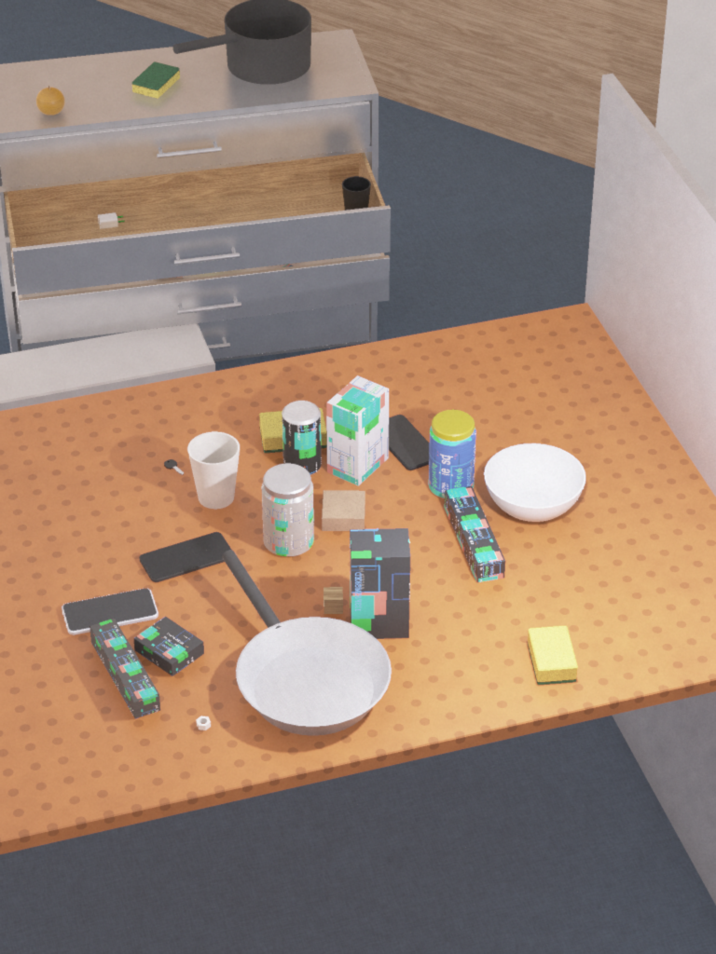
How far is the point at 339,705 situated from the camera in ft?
11.778

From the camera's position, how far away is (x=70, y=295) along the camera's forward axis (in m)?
5.184

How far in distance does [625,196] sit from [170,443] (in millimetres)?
918

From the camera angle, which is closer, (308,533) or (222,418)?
(308,533)

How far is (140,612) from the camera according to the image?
3.745m

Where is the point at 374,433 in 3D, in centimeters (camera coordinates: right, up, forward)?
(2.8, 7.4, 397.7)

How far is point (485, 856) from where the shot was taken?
4461 millimetres

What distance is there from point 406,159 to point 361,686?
9.887 ft

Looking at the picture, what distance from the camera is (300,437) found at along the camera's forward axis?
12.991ft

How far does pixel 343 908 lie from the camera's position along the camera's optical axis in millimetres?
4363

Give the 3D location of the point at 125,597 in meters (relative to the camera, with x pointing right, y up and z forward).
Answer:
(-0.378, -0.196, 3.773)

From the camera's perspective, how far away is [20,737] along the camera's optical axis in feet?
11.626

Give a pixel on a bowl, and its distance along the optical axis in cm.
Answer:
[534,481], 399.4 cm

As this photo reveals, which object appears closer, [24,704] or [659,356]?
[24,704]

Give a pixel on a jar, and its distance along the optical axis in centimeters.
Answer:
(287, 510), 378.8 centimeters

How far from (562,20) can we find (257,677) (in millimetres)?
3011

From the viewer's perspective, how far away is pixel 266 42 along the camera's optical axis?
524.6 cm

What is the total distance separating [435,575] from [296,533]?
240 millimetres

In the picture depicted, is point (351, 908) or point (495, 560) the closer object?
point (495, 560)
